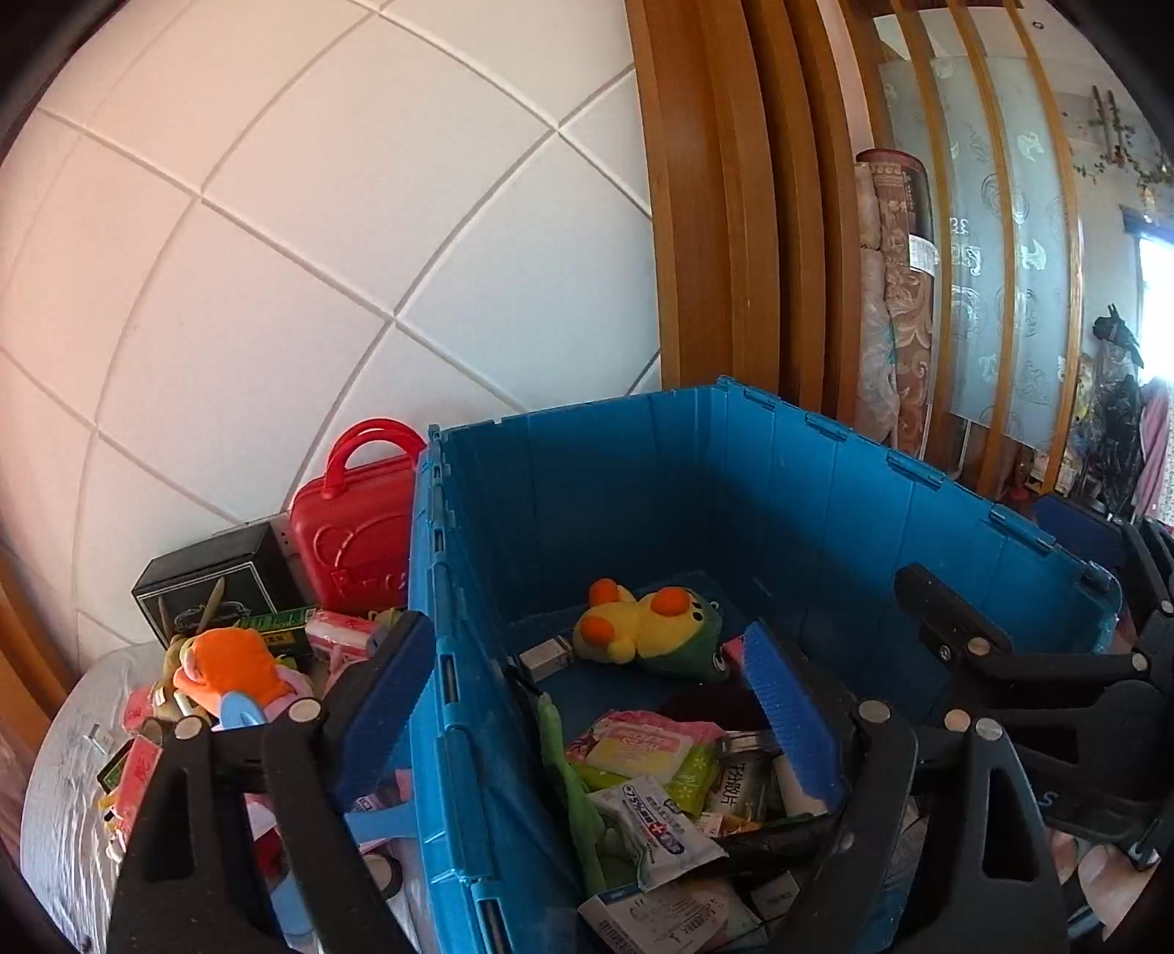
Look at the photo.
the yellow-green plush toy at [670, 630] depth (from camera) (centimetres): 48.4
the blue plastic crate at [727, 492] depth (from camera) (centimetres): 59.9
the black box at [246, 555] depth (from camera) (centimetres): 51.2
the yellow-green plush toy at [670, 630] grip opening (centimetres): 9.6
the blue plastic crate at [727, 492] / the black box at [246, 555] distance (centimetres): 68.8
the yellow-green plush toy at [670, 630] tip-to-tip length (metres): 0.161
